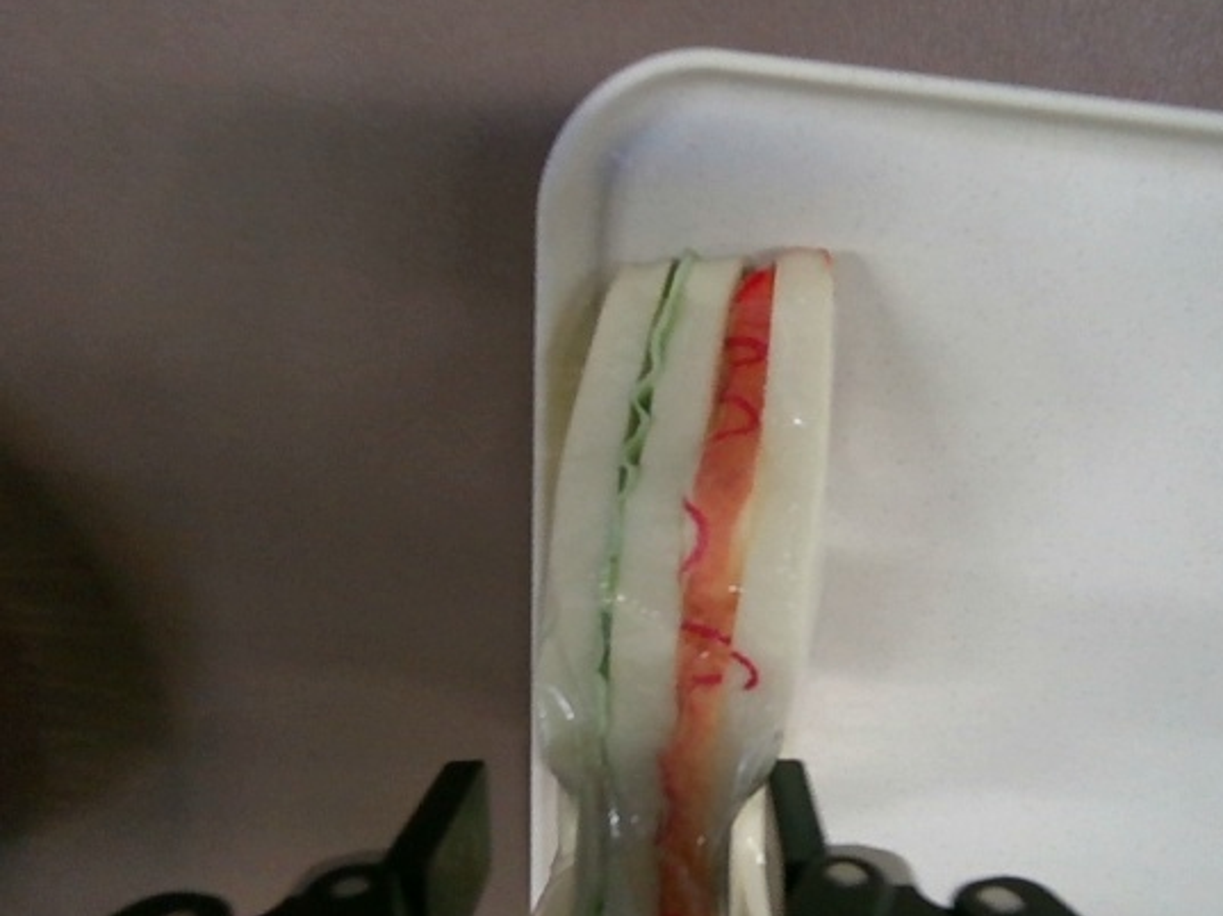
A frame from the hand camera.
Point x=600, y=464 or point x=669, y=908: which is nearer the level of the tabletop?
It's point x=600, y=464.
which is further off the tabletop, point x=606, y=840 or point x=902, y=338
It's point x=606, y=840.
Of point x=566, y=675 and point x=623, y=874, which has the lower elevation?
It's point x=566, y=675.
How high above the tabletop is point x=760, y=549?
Its height is 5.6 cm.
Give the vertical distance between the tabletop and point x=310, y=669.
Its height is 0.0 cm.
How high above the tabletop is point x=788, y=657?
Its height is 6.7 cm.
